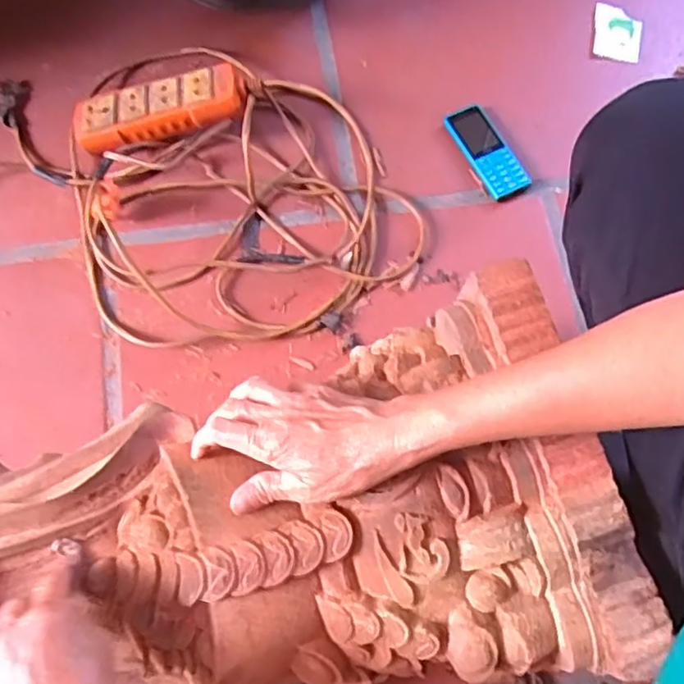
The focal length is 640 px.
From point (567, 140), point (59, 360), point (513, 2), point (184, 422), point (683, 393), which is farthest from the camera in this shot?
point (513, 2)

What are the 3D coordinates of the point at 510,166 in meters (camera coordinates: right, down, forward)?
(0.198, -0.207, 0.748)

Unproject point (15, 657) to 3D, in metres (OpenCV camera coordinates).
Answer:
(-0.188, 0.182, 0.367)

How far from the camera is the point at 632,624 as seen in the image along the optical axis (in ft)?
1.320

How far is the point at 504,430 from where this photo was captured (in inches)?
15.09

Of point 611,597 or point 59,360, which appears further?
point 59,360

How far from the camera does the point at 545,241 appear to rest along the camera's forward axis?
2.456ft

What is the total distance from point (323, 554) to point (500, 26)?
72.7 cm

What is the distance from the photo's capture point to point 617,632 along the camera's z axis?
402mm

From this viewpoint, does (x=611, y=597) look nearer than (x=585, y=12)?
Yes

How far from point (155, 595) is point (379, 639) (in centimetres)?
15.6

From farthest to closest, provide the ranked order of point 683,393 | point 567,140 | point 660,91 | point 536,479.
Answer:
point 567,140
point 536,479
point 660,91
point 683,393

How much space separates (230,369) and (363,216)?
0.226 metres

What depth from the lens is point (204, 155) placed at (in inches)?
29.16

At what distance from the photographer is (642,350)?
346 millimetres

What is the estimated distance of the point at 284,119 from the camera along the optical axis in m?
0.764

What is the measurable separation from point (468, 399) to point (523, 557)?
0.395 feet

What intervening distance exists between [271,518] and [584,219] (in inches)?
11.26

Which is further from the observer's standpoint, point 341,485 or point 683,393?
point 341,485

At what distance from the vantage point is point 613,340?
0.358m

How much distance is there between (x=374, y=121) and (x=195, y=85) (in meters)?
0.215

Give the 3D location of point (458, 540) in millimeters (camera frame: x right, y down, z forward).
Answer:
(78, 133, 427)

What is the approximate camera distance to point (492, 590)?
422mm
